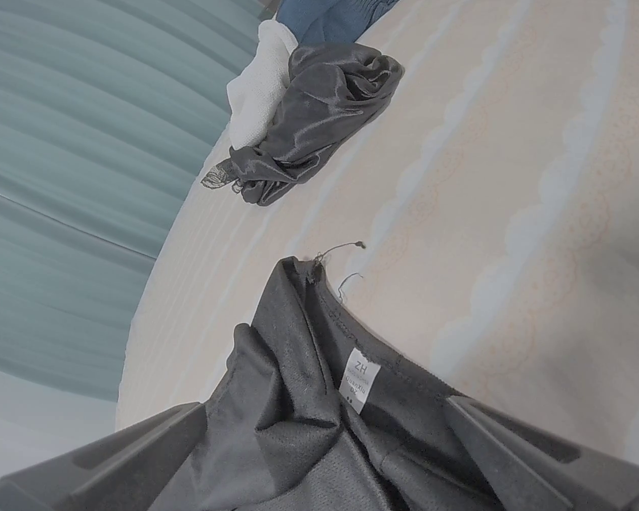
For this image, determine the depth of pixel (x=546, y=356). Reply in plain English. Answer: Relative to the camera, pixel (x=546, y=356) sits at a depth of 69 millimetres.
Please tell me whether pixel (x=154, y=251) or pixel (x=278, y=125) is farther from the camera. Reply in plain English. Answer: Between pixel (x=154, y=251) and pixel (x=278, y=125), the object deeper in the scene is pixel (x=154, y=251).
Calculate the distance from pixel (x=421, y=490) to pixel (x=154, y=251). Reply in plain English. Answer: The vector from pixel (x=421, y=490) to pixel (x=154, y=251) has a length of 1792 millimetres.
Out of pixel (x=200, y=268) and pixel (x=421, y=87), which is closer in? Reply in plain English. Answer: Of pixel (x=421, y=87) and pixel (x=200, y=268), the one nearer the lens is pixel (x=421, y=87).
Determine whether pixel (x=136, y=251) is positioned at a distance of less than 800 millimetres from the camera. Answer: no
Can you tell how far pixel (x=421, y=490) is from the camera? Reply in plain English. Answer: The distance from the camera to pixel (x=421, y=490) is 69 millimetres.
Measure the straight-line distance from pixel (x=136, y=251) to pixel (x=546, y=356). Reply in plain English. Answer: The 3D distance between pixel (x=136, y=251) and pixel (x=546, y=356) comes to 1836 millimetres.
